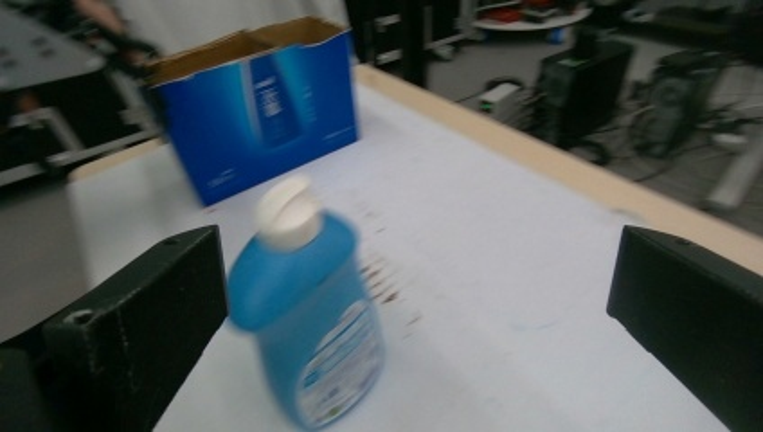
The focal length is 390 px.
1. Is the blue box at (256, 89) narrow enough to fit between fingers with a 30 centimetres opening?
yes
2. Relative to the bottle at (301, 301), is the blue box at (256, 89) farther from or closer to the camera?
farther
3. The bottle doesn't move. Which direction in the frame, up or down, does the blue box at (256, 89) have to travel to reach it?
down
